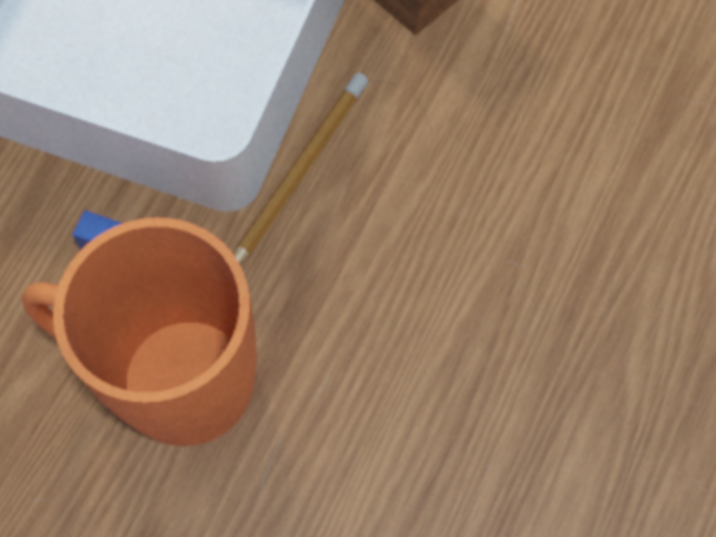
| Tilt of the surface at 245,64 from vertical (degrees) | 90° |
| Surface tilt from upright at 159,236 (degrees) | 0° |
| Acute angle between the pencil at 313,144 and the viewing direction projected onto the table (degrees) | 29° |
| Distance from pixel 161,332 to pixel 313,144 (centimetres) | 14 cm |
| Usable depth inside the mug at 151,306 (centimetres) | 11 cm |
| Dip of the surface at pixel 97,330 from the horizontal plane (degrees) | 87° |
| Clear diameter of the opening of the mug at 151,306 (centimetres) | 8 cm |
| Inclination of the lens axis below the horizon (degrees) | 67° |
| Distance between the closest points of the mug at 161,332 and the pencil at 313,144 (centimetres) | 3 cm |
